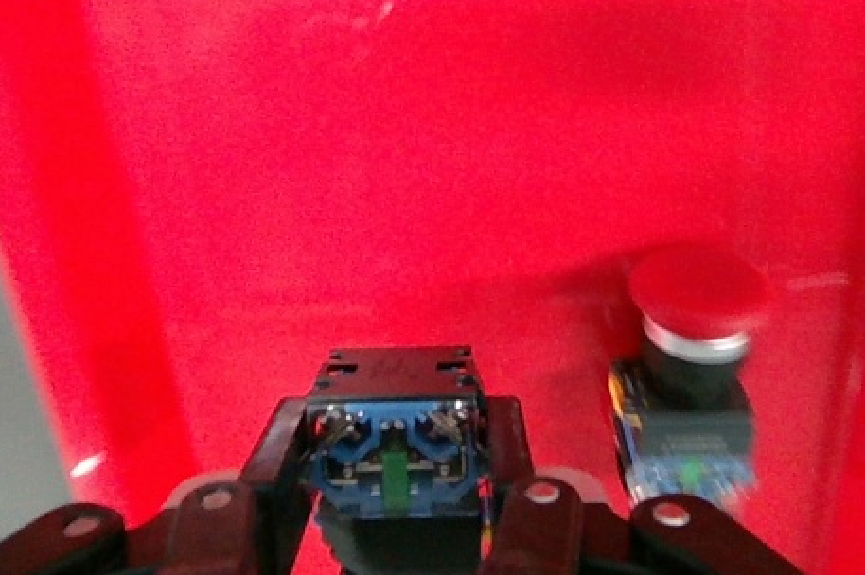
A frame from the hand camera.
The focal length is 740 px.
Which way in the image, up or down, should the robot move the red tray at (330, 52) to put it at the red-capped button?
Down.
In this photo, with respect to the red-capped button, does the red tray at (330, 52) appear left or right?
Left.
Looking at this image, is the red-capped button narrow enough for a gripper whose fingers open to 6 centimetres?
Yes.
